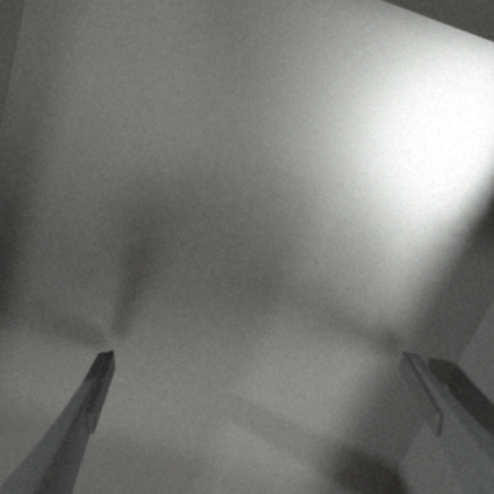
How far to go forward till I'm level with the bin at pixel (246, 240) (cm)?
0.7 cm
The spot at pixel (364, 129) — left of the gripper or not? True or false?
false
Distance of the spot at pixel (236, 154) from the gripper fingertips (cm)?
6.3 cm
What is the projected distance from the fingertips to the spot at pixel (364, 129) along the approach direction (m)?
0.006 m
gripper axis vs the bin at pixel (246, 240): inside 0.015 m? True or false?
false
